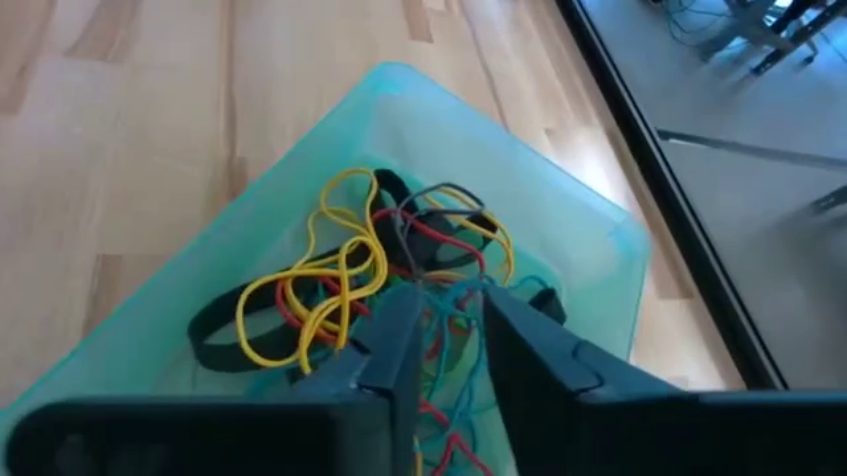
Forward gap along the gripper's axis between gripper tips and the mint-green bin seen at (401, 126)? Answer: It's 172 mm.
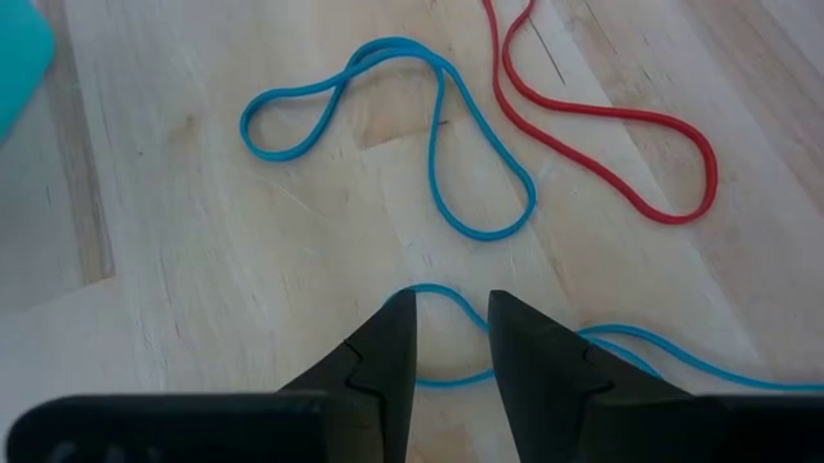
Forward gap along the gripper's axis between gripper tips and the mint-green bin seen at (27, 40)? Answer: It's 62 mm.
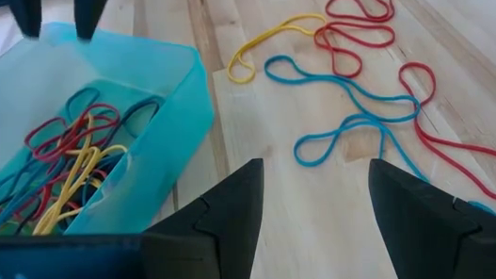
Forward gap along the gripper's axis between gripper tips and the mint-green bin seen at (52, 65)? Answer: It's 198 mm.
